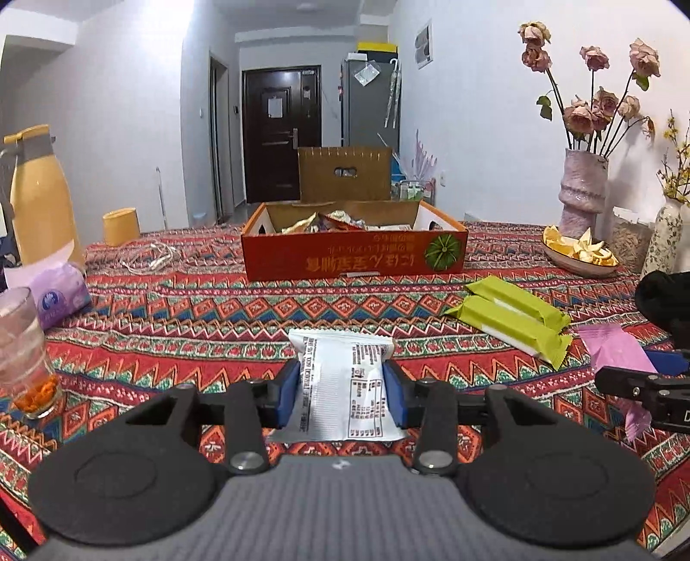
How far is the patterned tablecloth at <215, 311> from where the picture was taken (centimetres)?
The patterned tablecloth at <215, 311> has a depth from the camera of 37.5 cm.
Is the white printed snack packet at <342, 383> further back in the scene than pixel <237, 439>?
Yes.
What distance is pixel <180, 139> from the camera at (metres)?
Seen from the camera, pixel <180, 139> lies at a depth of 2.312 m.
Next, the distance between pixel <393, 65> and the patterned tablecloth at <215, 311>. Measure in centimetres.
The straight-line distance between pixel <393, 65> and the patterned tablecloth at <215, 311> is 317.6 cm.
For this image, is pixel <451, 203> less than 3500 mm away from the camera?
Yes.
